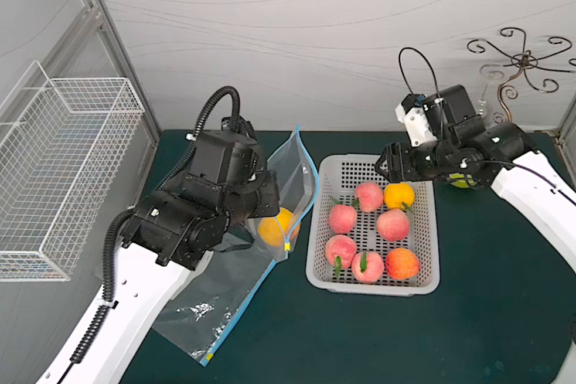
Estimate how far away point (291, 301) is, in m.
0.918
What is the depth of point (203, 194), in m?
0.490
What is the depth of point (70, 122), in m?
0.808
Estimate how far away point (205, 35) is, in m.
1.032
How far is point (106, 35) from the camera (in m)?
0.984
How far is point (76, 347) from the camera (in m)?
0.400
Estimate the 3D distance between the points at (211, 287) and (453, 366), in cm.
52.3
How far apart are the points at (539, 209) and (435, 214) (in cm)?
43.1
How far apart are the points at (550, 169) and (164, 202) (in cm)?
45.8
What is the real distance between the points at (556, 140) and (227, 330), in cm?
101.9
